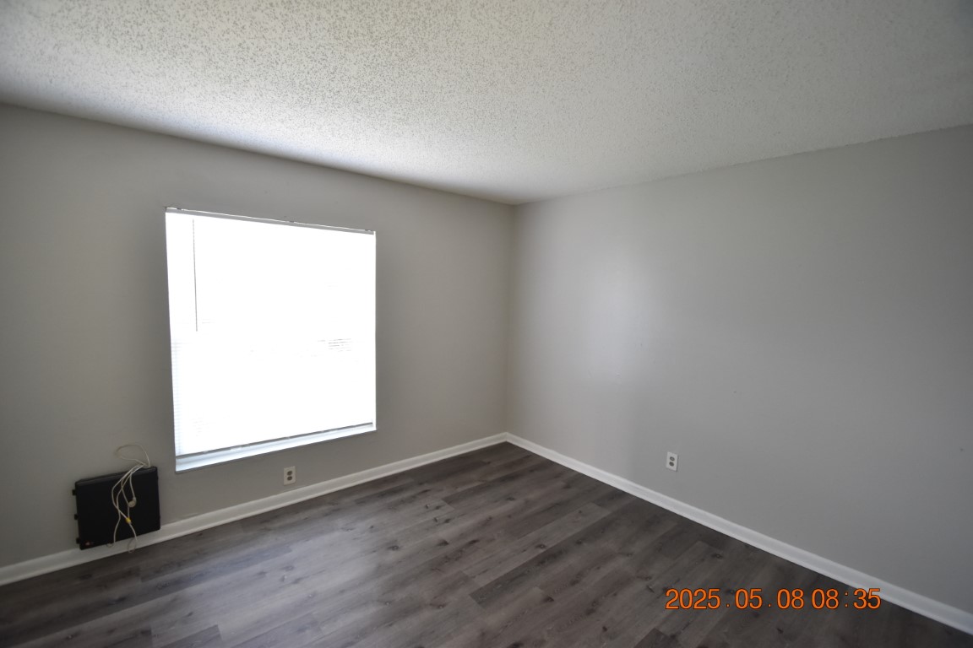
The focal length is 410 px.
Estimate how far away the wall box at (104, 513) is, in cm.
226.8
